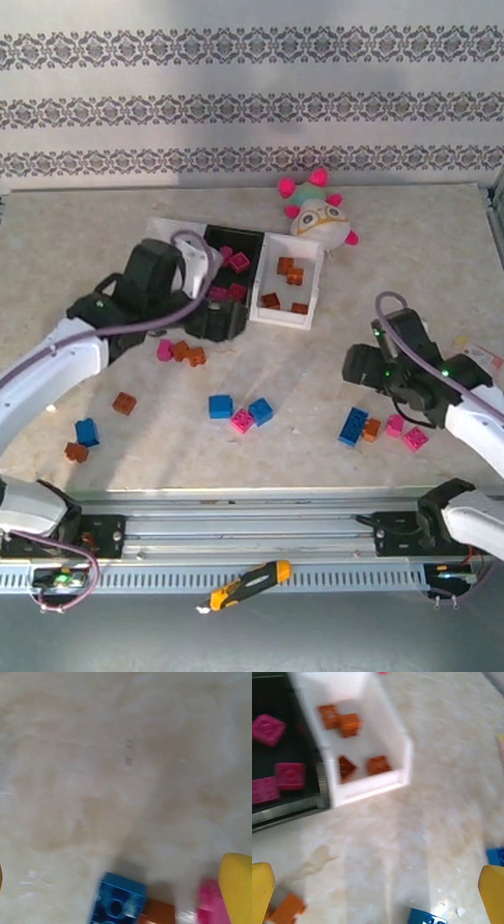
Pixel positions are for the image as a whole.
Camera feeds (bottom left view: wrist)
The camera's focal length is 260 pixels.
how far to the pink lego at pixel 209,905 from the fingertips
113mm, roughly.
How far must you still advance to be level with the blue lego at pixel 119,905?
52mm ahead.
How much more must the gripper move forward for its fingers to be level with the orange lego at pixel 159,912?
It's 48mm.
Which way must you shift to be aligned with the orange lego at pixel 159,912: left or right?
The orange lego at pixel 159,912? right.
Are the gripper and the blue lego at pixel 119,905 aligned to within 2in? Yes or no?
No
